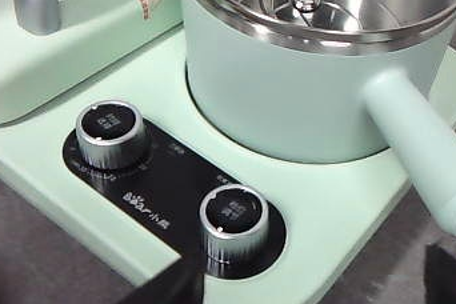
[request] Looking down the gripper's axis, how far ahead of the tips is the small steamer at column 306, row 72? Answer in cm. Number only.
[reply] 17.3
